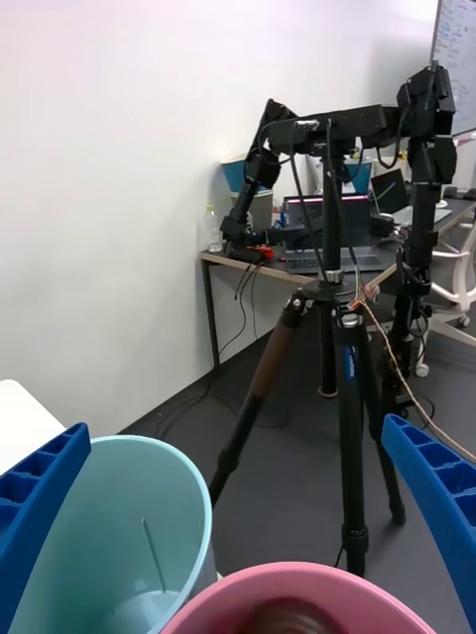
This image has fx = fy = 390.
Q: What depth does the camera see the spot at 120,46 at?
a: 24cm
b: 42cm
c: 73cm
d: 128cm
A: d
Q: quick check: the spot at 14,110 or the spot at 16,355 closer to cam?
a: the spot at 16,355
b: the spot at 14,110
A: b
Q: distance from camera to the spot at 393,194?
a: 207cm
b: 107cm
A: a
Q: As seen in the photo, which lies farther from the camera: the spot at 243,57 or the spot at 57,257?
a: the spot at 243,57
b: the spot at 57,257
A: a
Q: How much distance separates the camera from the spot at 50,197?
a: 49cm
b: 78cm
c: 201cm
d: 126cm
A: d
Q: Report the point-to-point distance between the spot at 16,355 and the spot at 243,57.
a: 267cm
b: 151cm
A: b
